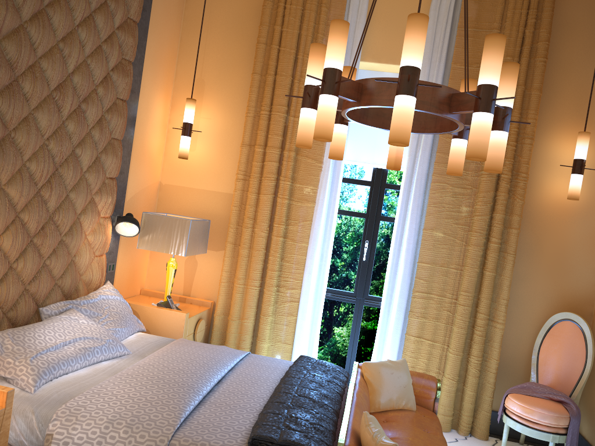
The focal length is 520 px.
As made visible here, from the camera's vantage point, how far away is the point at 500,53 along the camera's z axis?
7.15 ft

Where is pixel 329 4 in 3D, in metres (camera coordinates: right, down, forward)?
(0.27, -1.95, 4.39)

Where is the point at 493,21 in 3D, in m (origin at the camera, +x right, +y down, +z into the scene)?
(1.59, -1.72, 4.18)

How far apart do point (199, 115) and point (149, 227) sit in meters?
1.26

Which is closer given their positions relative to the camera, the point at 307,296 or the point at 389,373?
the point at 389,373

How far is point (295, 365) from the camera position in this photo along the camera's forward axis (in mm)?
3432

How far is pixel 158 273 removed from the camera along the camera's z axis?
485 cm

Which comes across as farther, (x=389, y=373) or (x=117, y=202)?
(x=117, y=202)

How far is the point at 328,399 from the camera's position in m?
2.91

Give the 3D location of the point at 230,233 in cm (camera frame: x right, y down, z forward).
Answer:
(-58, -1, 452)

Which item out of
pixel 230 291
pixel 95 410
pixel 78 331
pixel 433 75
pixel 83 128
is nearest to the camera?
pixel 95 410

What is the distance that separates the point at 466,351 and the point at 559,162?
1.74m

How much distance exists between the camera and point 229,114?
471 centimetres

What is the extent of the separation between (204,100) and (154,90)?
0.48 metres

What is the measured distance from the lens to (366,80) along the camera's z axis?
7.87 feet

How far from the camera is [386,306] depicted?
4.42m

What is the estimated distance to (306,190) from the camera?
445 centimetres

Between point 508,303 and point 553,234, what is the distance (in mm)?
680

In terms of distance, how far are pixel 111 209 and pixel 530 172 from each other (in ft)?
11.1

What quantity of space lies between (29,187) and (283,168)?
2.08 m

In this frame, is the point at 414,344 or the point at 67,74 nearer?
the point at 67,74

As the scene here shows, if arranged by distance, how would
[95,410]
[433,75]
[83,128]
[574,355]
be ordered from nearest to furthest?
[95,410], [83,128], [574,355], [433,75]

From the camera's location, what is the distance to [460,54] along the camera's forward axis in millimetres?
4236
